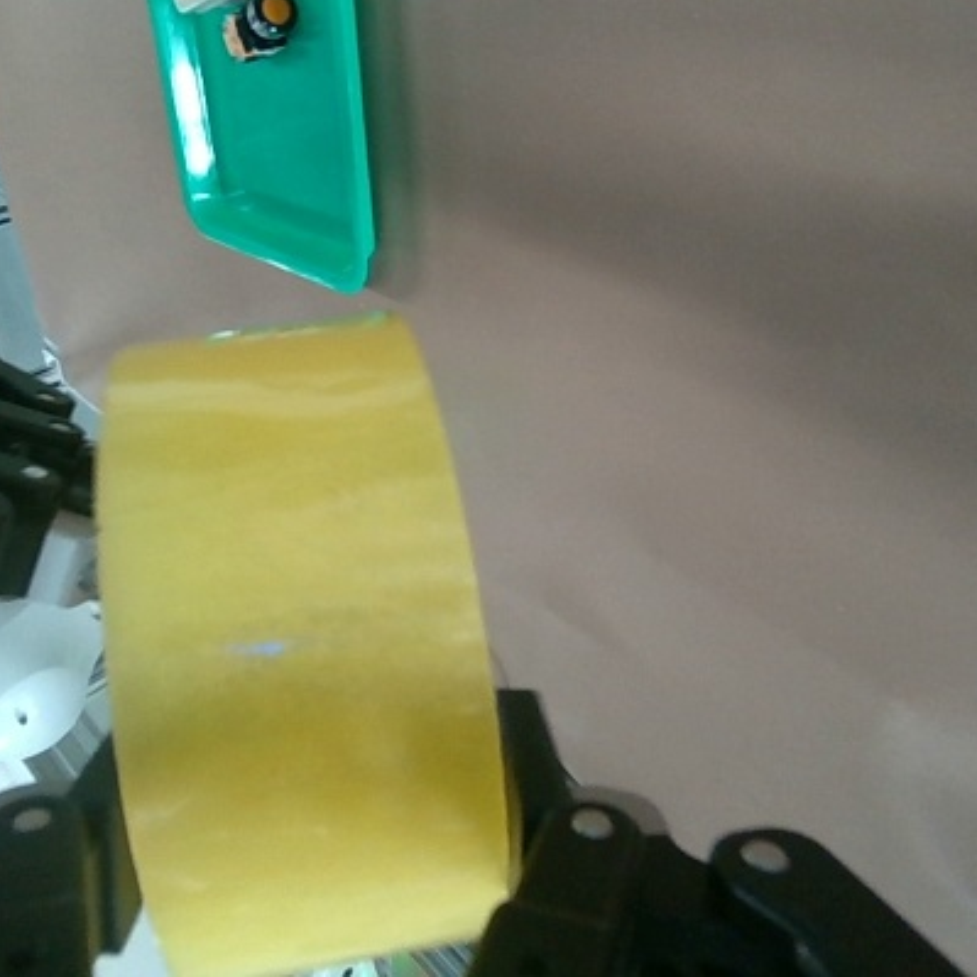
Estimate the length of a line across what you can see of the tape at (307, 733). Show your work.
True span ~ 4.6 cm
Opposite edges: (108, 674), (481, 624)
Span in the image = sqrt((481 - 108)**2 + (674 - 624)**2) = 376 px
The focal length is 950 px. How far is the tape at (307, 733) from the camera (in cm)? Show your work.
Depth = focal length * true span / span in the image = 950 * 4.6 / 376 = 11.6 cm
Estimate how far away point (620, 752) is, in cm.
77.8
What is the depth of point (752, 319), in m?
0.53
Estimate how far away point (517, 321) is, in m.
0.67
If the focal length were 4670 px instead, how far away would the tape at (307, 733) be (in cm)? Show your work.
Depth = focal length * true span / span in the image = 4670 * 4.6 / 376 = 57.1 cm
